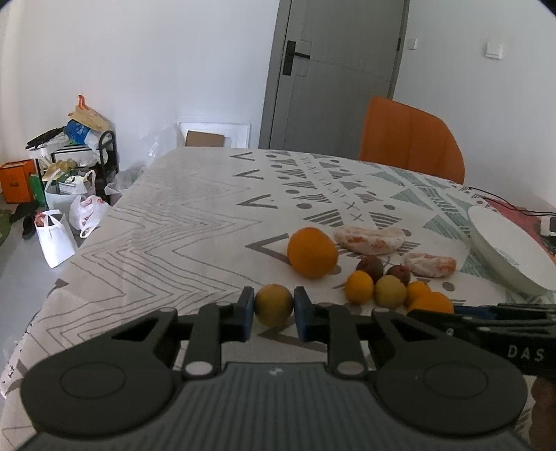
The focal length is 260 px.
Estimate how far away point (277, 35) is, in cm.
121.8
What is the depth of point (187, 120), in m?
1.46
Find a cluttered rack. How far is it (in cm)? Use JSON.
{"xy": [70, 156], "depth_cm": 122.6}
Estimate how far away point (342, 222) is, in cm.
28.2
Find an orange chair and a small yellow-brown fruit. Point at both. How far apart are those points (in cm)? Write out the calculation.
Orange chair: pixel (412, 139), depth ≈ 76.5 cm
Small yellow-brown fruit: pixel (274, 305), depth ≈ 14.4 cm
Gap across the image ≈ 59.5 cm
Depth gap = 76.5 - 14.4 = 62.1 cm
Distance = sqrt(gap across the image^2 + depth gap^2) = sqrt(59.5^2 + 62.1^2) = 86.0 cm
